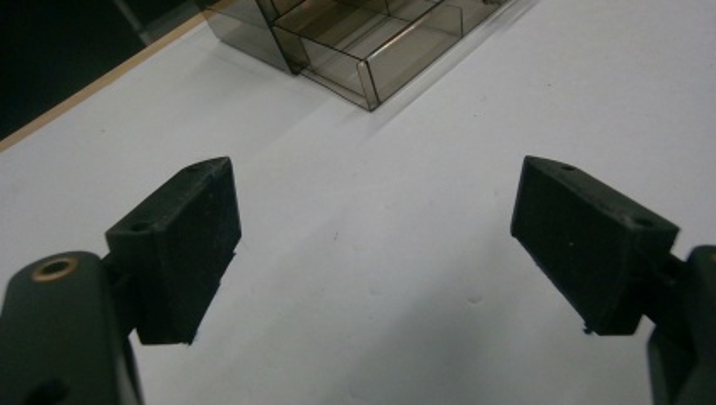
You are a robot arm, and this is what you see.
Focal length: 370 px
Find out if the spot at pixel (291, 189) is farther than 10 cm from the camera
Yes
